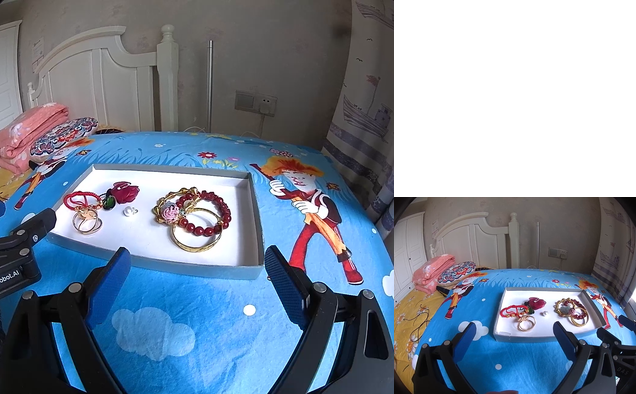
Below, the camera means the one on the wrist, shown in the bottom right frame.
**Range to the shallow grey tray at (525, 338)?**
165 mm

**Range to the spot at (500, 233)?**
674 mm

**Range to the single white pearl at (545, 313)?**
237 mm

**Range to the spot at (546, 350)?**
163 mm

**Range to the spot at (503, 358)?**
153 mm

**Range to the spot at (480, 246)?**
793 mm

